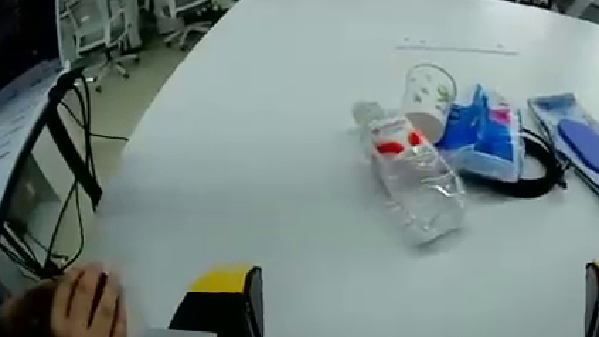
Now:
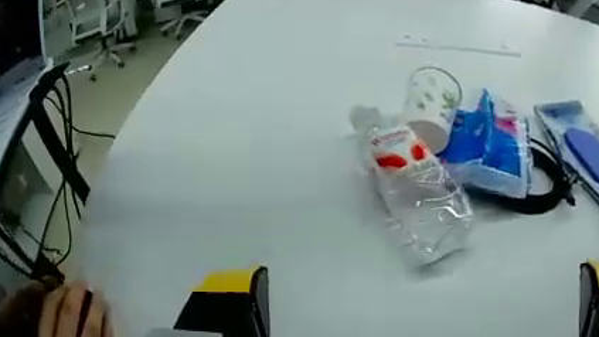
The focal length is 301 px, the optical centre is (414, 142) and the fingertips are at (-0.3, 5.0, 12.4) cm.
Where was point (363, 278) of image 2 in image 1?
[364, 256]
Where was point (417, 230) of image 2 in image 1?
[415, 210]
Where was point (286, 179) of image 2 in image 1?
[292, 170]
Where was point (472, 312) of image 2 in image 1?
[468, 287]
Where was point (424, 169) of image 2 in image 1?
[420, 153]
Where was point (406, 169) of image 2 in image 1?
[404, 153]
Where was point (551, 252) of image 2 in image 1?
[546, 233]
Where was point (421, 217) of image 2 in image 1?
[419, 199]
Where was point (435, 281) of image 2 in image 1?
[433, 258]
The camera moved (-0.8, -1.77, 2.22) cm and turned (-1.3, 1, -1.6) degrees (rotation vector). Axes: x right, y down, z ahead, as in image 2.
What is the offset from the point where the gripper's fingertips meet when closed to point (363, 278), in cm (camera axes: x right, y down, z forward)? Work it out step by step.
Match in image 1: (364, 256)
Lens distortion: too large to triangulate
Depth: about 21.7 cm
Right of the camera: about -4.0 cm
Down from the camera: about 10.6 cm
Offset = (right, down, depth) - fingertips = (-4.0, 10.6, 21.7) - (-0.3, 5.0, 12.4) = (-3.7, 5.6, 9.3) cm
Between the fingers? no
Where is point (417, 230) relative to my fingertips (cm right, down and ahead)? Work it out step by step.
Match in image 1: (415, 210)
Lens distortion: small
Corrected for the turn = (415, 210) rotated by (1.3, -1, 1.6) degrees = (408, 203)
Shift in y = 203 - 230 = -27 px
Pixels from centre = 203 - 142 = 61 px
Depth = (focal length * move down - pixels from centre * move ahead) / shift = (301 * (-1.77) - 61 * 2.22) / (-27) = (-532.77 - 135.42) / (-27) = -668.19 / (-27) = 24.7 cm
Right of the camera: about 0.2 cm
Down from the camera: about 7.4 cm
Offset = (right, down, depth) - fingertips = (0.2, 7.4, 24.7) - (-0.3, 5.0, 12.4) = (0.5, 2.4, 12.3) cm
Between the fingers? no
